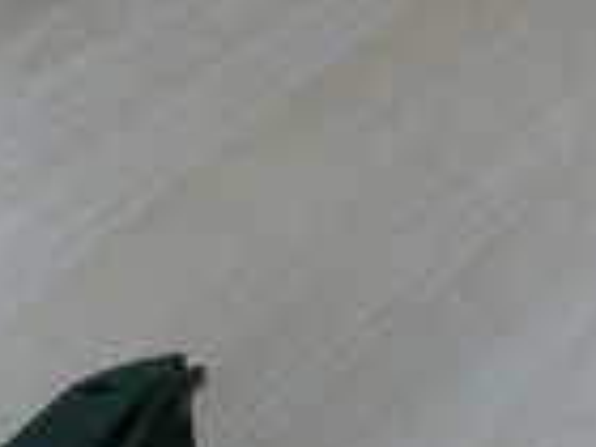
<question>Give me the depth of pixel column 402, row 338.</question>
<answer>Approx. 6 in.</answer>
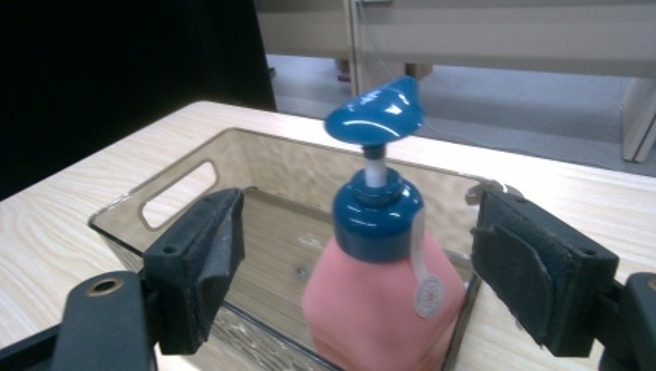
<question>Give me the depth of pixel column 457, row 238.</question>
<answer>Approx. 11 in.</answer>
